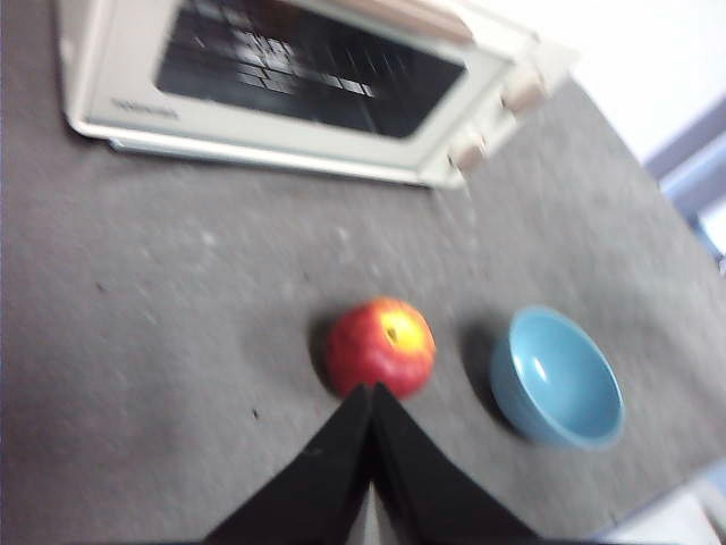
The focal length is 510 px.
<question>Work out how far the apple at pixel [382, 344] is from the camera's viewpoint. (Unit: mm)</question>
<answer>333</answer>
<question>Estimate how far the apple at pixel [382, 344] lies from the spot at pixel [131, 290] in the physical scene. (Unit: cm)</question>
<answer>16.4</answer>
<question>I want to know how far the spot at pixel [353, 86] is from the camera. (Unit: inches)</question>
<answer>15.5</answer>
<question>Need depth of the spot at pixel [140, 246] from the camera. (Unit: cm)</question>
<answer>34.9</answer>
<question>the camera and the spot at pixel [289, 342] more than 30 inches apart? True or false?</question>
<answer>False.</answer>
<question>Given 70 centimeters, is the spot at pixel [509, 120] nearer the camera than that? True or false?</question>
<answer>True.</answer>
